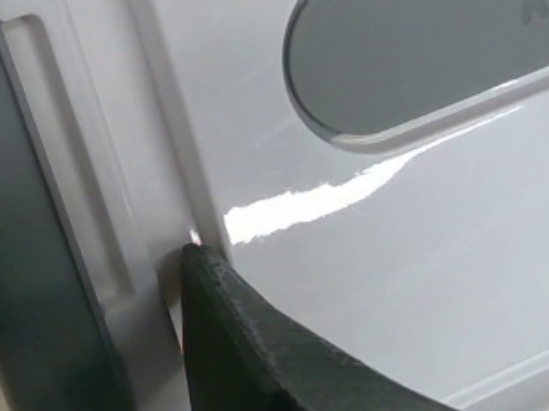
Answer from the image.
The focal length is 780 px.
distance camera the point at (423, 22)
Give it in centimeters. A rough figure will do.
15
